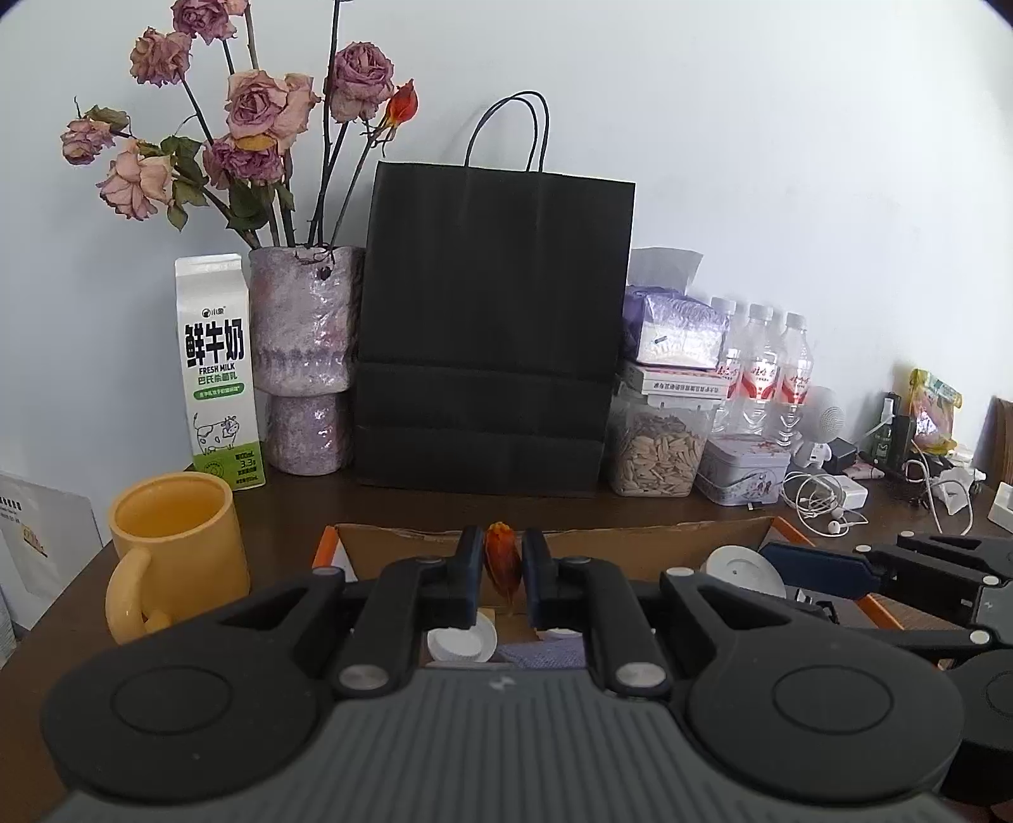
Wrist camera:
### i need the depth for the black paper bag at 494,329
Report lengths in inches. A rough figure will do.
Its depth is about 17 in.

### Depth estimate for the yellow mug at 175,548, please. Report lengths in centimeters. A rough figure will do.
Roughly 22 cm.

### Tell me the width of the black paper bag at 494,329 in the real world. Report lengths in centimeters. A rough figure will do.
Approximately 25 cm.

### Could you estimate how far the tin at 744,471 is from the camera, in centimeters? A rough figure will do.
The depth is 48 cm.

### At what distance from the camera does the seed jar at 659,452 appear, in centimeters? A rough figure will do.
Around 48 cm.

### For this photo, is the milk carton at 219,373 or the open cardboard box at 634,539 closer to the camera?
The open cardboard box is nearer the lens.

